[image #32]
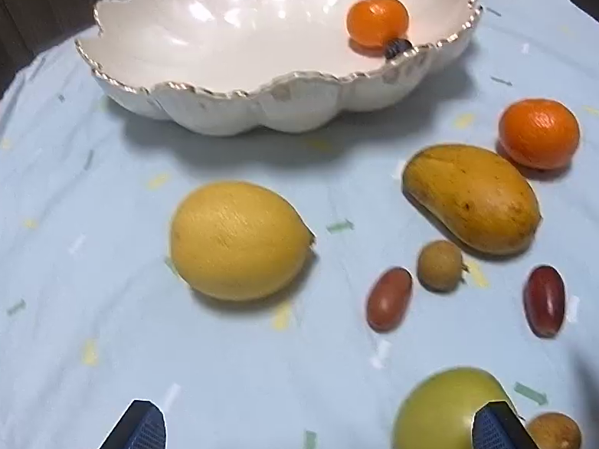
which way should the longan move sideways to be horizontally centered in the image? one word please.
left
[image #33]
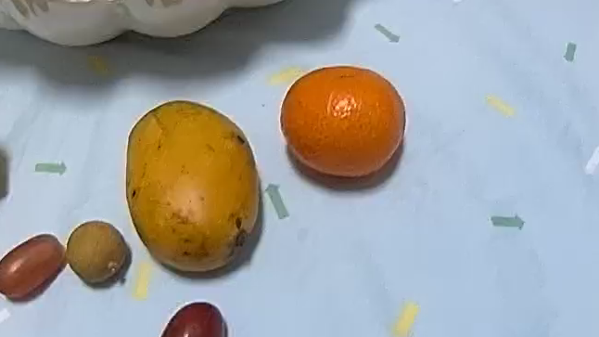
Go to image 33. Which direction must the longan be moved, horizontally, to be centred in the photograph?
right
